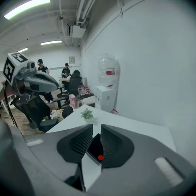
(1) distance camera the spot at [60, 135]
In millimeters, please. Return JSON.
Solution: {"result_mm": 71}
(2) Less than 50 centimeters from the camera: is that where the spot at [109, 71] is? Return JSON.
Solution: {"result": false}
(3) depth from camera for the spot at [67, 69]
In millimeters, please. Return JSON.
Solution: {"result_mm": 2686}
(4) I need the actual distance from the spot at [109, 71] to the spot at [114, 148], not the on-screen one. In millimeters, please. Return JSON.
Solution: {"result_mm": 836}
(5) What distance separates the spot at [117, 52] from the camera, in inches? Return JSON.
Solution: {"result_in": 28.0}
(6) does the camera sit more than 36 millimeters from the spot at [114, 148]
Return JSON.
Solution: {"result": true}
